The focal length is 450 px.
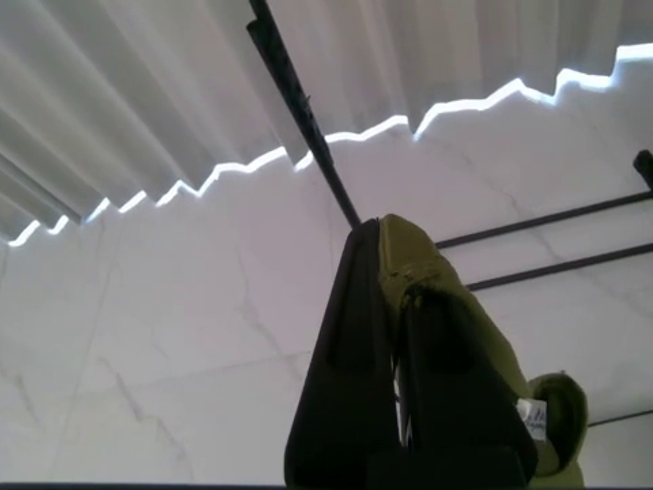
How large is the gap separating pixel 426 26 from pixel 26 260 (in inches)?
64.52

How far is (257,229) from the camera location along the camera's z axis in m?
1.43

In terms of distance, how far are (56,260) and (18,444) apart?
2.089ft

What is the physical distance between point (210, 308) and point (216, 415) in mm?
320

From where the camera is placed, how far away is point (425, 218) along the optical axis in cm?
124.5

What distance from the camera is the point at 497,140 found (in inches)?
51.65

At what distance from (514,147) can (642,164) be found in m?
0.33

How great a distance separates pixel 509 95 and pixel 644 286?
2.428 ft

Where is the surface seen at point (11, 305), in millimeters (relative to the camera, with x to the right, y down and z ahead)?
(-1116, 215, 1595)

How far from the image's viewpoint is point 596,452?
0.60 m

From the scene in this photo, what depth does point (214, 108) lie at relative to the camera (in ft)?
4.68

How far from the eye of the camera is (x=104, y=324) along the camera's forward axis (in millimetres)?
1413

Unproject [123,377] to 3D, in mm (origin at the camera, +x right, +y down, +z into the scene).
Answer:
(-584, 383, 1285)

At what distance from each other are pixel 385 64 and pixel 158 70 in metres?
0.68

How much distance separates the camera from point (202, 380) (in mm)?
1199

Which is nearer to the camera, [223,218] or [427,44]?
[427,44]

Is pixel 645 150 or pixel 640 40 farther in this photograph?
pixel 640 40

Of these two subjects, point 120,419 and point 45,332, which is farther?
point 45,332

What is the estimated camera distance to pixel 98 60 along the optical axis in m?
1.26

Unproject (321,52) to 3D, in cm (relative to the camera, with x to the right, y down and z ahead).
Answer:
(-1.1, -56.8, 129.6)

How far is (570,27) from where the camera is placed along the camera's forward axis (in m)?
1.23

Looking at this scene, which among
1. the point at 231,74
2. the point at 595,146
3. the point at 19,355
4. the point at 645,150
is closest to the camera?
the point at 645,150

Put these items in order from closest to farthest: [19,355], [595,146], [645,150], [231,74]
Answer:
[645,150] → [595,146] → [231,74] → [19,355]
